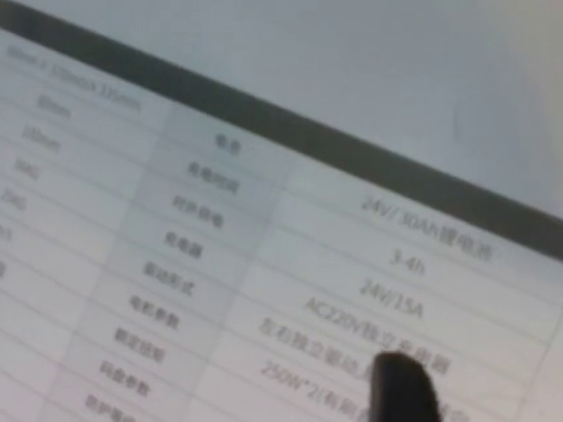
1. From the camera, how far is the spot at (375, 325)?
A) 16.1 cm
B) 10.0 cm
A)
2. Between the spot at (116, 356) and the spot at (145, 397), what's the distance?
1.1 cm
3. Let me know whether the spot at (385, 203) is farther from the camera than 7 cm.
A) Yes
B) No
A)
